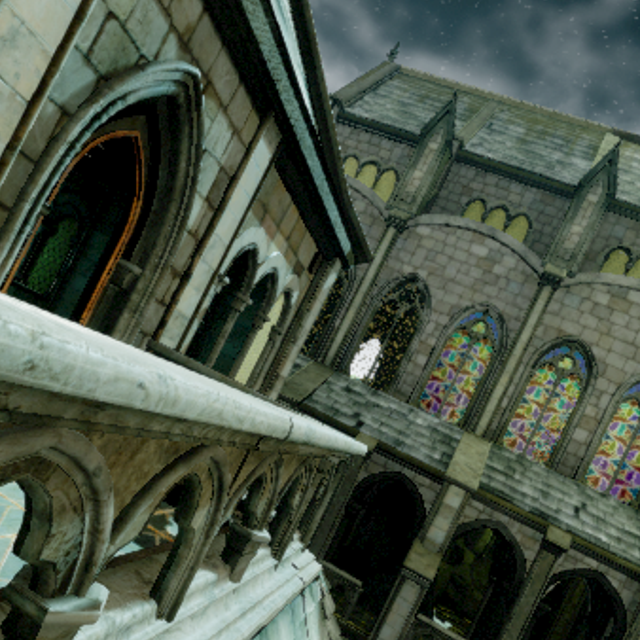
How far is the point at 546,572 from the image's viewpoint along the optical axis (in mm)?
17156

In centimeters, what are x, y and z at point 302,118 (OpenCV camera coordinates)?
(-22, -215, 675)

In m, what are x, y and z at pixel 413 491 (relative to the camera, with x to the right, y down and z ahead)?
(2.85, 5.36, 18.63)

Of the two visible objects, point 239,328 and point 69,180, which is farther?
point 69,180

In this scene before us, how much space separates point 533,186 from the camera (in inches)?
1051

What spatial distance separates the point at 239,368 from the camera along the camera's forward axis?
8.88 m

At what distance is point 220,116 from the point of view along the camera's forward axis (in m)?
5.59

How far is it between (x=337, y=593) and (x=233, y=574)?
18.8 metres

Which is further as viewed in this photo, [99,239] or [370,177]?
[370,177]

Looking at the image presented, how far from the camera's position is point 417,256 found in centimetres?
2337

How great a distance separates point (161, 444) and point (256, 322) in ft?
23.1

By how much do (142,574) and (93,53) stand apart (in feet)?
10.5

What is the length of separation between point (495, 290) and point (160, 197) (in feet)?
61.5

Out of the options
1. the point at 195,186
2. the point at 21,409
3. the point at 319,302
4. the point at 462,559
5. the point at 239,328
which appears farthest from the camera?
the point at 462,559

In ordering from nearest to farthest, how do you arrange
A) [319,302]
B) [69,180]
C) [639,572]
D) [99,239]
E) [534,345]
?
[319,302] < [99,239] < [69,180] < [639,572] < [534,345]

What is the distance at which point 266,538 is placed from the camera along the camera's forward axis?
137 inches

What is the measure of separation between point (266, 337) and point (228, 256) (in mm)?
2920

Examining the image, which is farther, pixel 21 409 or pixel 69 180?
pixel 69 180

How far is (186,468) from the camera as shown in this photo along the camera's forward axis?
1.99 meters

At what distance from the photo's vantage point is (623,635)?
16.8 metres

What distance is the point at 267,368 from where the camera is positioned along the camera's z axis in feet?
32.8

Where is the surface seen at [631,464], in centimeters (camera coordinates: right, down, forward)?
(1747, 832, 3498)

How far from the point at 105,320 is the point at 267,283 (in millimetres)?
3585
